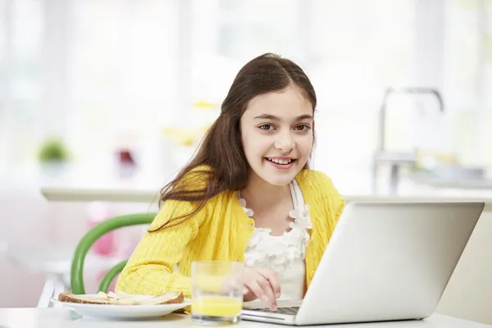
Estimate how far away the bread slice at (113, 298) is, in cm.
202.3
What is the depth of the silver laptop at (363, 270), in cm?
196.0
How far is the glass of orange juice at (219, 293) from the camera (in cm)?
192.4
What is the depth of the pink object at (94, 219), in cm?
696.0
